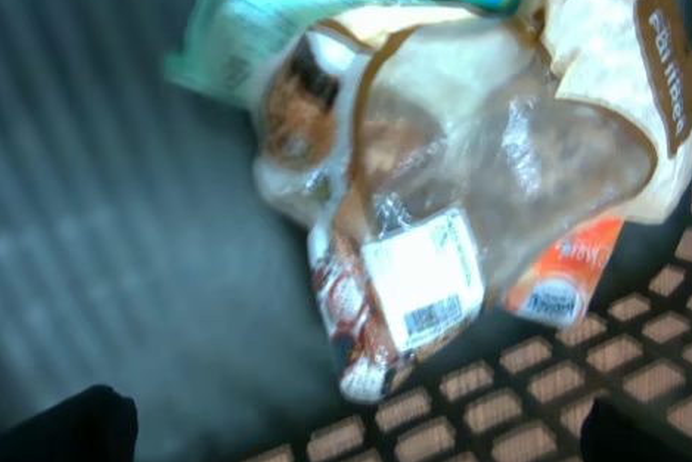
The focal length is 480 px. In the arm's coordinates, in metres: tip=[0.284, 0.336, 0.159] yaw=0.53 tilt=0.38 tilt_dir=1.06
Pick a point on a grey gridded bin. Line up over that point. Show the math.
Grey gridded bin: pixel (102, 259)
Where the gripper would land: (256, 247)
Offset right in the picture ≈ -0.064 m
Offset up in the picture ≈ 0.000 m
Picture right, in the arm's axes = (cos(yaw), sin(yaw)) = (cos(0.53), sin(0.53)) = (0.863, 0.506)
Picture up, in the arm's axes = (-sin(yaw), cos(yaw)) = (-0.506, 0.863)
Move = offset right * picture right + offset up * picture up = -0.064 * (0.863, 0.506) + 0.000 * (-0.506, 0.863) = (-0.055, -0.032) m
Goal = tip + move = (0.284, 0.336) + (-0.055, -0.032) = (0.229, 0.304) m
Length of the move = sqrt((-0.055)^2 + (-0.032)^2) = 0.064 m
Lined up before the move (within 0.02 m)? 0.064 >= 0.02, so no
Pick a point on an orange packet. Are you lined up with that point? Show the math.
Orange packet: pixel (551, 294)
Where the gripper would land: (256, 247)
Offset right in the picture ≈ 0.141 m
Offset up in the picture ≈ -0.028 m
Picture right, in the arm's axes = (cos(yaw), sin(yaw)) = (cos(0.53), sin(0.53)) = (0.863, 0.506)
Picture up, in the arm's axes = (-sin(yaw), cos(yaw)) = (-0.506, 0.863)
Move = offset right * picture right + offset up * picture up = 0.141 * (0.863, 0.506) + (-0.028) * (-0.506, 0.863) = (0.136, 0.047) m
Goal = tip + move = (0.284, 0.336) + (0.136, 0.047) = (0.420, 0.383) m
Length of the move = sqrt(0.136^2 + 0.047^2) = 0.144 m
Lined up (within 0.02 m)? 0.144 >= 0.02, so no
